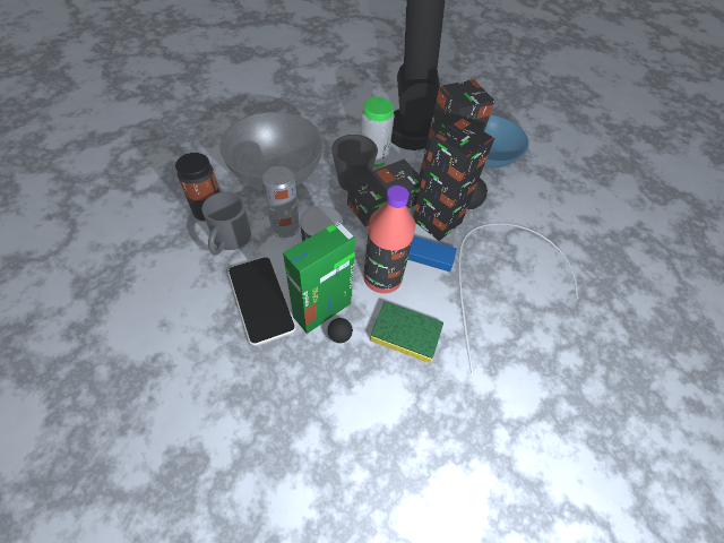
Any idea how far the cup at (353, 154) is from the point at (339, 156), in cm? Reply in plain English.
About 3.1 centimeters.
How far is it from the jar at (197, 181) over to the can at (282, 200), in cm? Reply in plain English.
It comes to 15.0 centimeters.
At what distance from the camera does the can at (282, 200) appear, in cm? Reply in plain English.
Estimated at 69.7 centimeters.
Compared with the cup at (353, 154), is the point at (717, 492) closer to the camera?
Yes.
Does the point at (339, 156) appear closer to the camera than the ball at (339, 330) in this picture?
No.
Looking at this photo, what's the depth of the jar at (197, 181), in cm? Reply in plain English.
It's about 70.9 centimeters away.
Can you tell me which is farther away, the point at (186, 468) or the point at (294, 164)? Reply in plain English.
The point at (294, 164) is deeper.
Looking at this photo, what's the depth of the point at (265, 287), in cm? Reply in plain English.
Its depth is about 71.1 centimeters.
